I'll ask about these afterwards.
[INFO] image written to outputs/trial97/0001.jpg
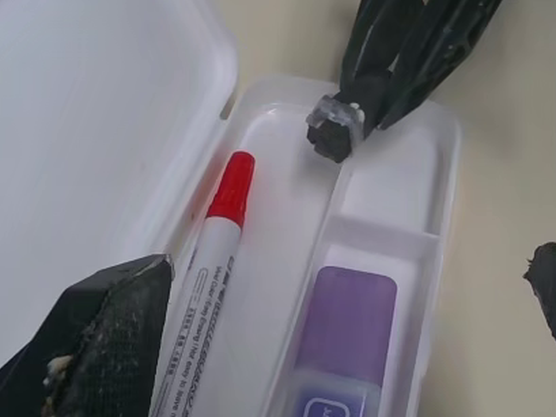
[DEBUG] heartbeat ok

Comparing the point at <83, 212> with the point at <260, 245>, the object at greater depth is the point at <260, 245>.
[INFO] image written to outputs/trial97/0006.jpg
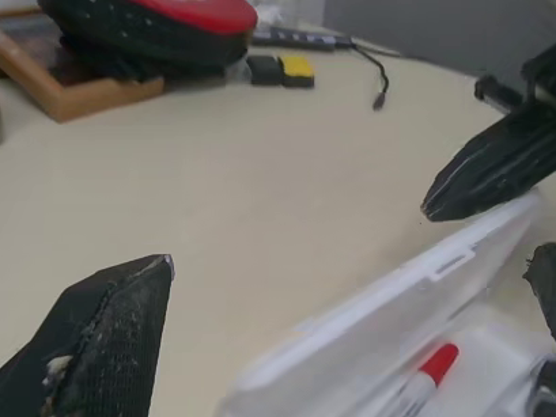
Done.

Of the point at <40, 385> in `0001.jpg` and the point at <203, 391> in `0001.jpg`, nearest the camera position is the point at <40, 385> in `0001.jpg`.
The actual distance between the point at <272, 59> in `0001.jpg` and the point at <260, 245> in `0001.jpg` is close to 0.100 m.
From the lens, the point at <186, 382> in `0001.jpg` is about 0.162 m away.
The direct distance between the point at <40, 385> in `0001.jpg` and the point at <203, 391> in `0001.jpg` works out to 0.111 m.
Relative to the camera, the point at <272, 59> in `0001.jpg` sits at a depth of 0.253 m.
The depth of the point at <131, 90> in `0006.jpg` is 0.603 m.
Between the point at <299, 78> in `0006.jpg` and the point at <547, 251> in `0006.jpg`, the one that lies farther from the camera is the point at <299, 78> in `0006.jpg`.
